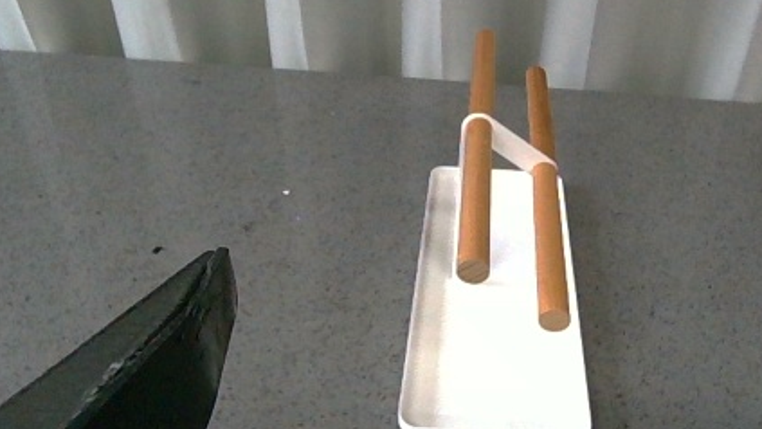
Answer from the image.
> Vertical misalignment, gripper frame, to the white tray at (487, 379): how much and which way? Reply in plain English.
A correction of 26.6cm down.
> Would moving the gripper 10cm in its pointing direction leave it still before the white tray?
Yes
